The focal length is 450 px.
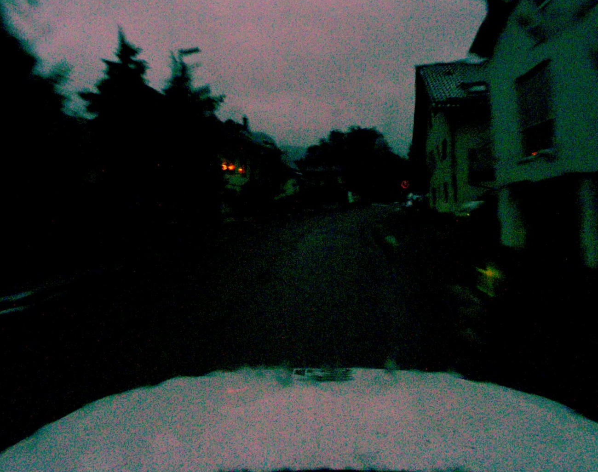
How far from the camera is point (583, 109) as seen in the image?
9205 millimetres

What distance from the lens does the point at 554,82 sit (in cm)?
1014

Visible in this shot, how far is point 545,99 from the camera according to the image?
1079 cm

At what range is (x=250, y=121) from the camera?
4414cm

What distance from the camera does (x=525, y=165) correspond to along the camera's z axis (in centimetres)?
1180

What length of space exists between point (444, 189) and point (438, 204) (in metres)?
2.89

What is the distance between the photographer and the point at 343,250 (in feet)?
45.9

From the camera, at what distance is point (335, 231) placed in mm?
21363

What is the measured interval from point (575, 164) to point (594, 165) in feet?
2.02

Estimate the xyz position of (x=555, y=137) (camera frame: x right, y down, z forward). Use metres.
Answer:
(6.16, -2.33, 10.28)

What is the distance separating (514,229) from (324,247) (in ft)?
19.0

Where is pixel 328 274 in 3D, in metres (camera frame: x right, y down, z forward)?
(0.67, 0.79, 9.62)

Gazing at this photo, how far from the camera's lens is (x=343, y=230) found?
21838mm

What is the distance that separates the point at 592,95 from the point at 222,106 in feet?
59.1

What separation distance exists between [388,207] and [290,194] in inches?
673

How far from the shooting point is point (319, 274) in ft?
30.9

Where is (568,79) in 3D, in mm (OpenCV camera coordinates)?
(6124, -3486, 9653)
